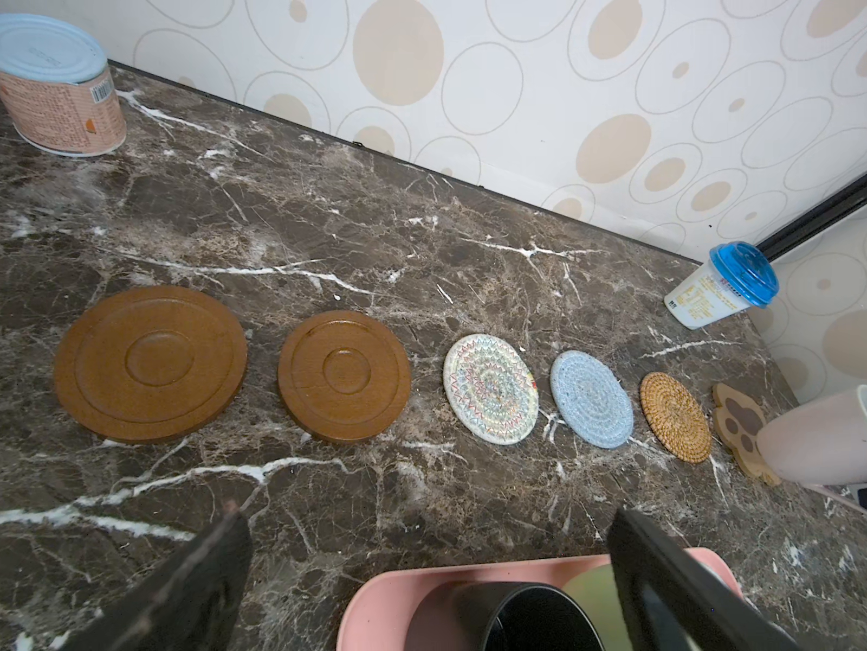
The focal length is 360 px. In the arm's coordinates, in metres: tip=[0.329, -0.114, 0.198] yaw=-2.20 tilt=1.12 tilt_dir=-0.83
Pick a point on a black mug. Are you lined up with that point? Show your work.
Black mug: pixel (469, 606)
Where the gripper would land, going straight down: (318, 572)
Gap right in the picture ≈ 0.074 m
Gap up in the picture ≈ -0.017 m
Picture right, in the arm's axes = (cos(yaw), sin(yaw)) = (cos(-2.20), sin(-2.20)) = (-0.589, -0.808)
Picture up, in the arm's axes = (-sin(yaw), cos(yaw)) = (0.808, -0.589)
Move = gap right × picture right + gap up × picture up = 0.074 × (-0.589, -0.808) + (-0.017) × (0.808, -0.589) = (-0.057, -0.050) m
New position = tip + move = (0.329, -0.114) + (-0.057, -0.050) = (0.272, -0.164) m
Distance to move = √((-0.057)² + (-0.050)²) = 0.076 m
Lined up (within 0.02 m)? 0.076 ≥ 0.02, so no
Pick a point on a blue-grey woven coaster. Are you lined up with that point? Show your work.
Blue-grey woven coaster: pixel (595, 410)
Where the gripper would land, going straight down: (318, 572)
Gap right in the picture ≈ 0.269 m
Gap up in the picture ≈ 0.145 m
Picture right, in the arm's axes = (cos(yaw), sin(yaw)) = (cos(-2.20), sin(-2.20)) = (-0.589, -0.808)
Picture up, in the arm's axes = (-sin(yaw), cos(yaw)) = (0.808, -0.589)
Move = gap right × picture right + gap up × picture up = 0.269 × (-0.589, -0.808) + 0.145 × (0.808, -0.589) = (-0.041, -0.303) m
New position = tip + move = (0.329, -0.114) + (-0.041, -0.303) = (0.288, -0.417) m
Distance to move = √((-0.041)² + (-0.303)²) = 0.306 m
Lined up (within 0.02 m)? 0.306 ≥ 0.02, so no
